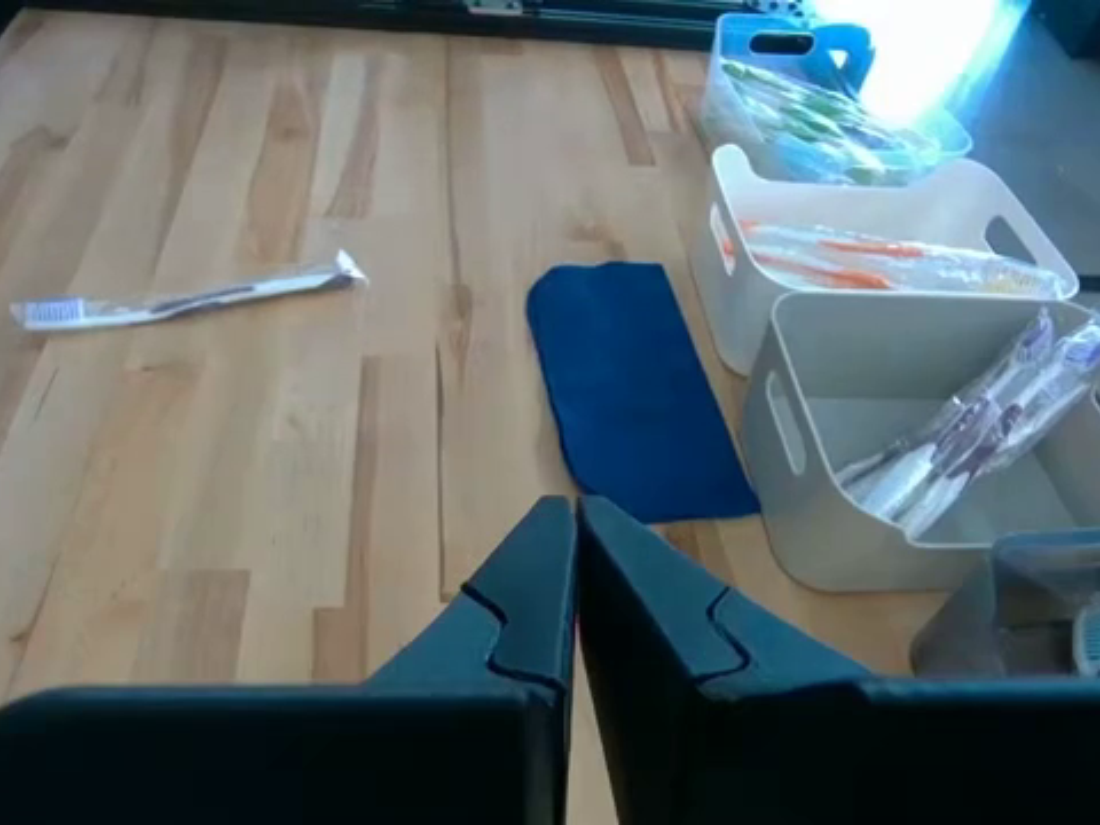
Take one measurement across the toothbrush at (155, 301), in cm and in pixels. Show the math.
Physical size ≈ 19.4 cm
Edges: (18, 322), (358, 270)
Apparent size = sqrt((358 - 18)^2 + (322 - 270)^2) = 344 px
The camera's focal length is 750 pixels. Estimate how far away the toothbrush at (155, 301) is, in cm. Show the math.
Depth = focal length * physical size / apparent size = 750 * 19.4 / 344 = 42.3 cm
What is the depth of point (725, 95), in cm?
59.7
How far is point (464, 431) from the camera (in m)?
0.409
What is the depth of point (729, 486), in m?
0.398
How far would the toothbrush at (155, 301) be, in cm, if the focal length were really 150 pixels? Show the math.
Depth = focal length * physical size / apparent size = 150 * 19.4 / 344 = 8.5 cm
